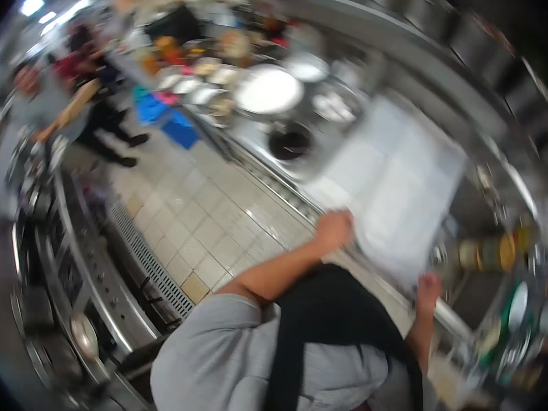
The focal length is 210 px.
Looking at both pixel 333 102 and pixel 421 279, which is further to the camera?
pixel 333 102

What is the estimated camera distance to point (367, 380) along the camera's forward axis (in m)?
0.150

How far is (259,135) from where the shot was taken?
66.6 cm

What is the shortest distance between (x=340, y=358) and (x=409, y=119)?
751 mm

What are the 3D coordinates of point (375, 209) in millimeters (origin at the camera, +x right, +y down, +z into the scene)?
(306, 11, 588)

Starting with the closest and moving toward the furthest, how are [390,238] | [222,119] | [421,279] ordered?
[421,279] → [390,238] → [222,119]

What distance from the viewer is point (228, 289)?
37.8cm

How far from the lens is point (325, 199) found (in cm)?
62.4

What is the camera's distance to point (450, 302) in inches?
27.25

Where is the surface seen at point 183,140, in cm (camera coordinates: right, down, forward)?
(-73.4, -52.4, 154.4)

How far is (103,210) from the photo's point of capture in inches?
71.05

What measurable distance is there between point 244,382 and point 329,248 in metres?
0.392

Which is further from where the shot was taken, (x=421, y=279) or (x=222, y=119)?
(x=222, y=119)

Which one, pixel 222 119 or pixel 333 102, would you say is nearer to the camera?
pixel 333 102

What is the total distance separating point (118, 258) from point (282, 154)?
151.8 cm

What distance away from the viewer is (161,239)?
155.9 cm

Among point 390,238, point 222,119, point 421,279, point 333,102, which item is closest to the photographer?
point 421,279

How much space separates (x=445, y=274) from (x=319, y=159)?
2.823 feet

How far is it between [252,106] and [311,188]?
30.4cm

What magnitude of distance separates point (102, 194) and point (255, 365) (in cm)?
260.1

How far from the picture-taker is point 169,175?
1587 millimetres

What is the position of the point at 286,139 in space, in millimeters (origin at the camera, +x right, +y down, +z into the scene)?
(52, -274, 849)

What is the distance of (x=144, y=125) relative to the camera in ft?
3.995
